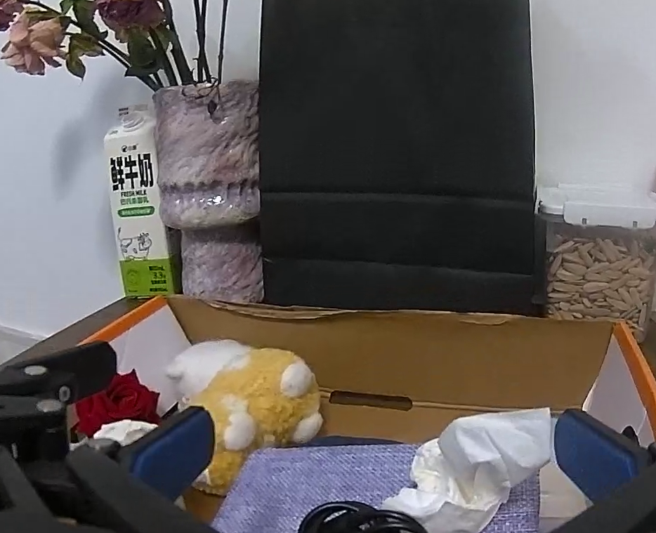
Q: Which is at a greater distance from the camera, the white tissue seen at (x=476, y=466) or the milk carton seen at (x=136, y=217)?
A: milk carton
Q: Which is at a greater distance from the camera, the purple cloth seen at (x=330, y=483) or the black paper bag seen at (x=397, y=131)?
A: black paper bag
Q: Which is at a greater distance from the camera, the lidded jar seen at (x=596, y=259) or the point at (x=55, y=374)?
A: lidded jar seen at (x=596, y=259)
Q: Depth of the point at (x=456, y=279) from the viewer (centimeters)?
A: 44.3
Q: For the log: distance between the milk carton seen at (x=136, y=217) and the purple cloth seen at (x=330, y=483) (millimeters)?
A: 467
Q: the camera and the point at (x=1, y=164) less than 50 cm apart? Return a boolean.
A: false
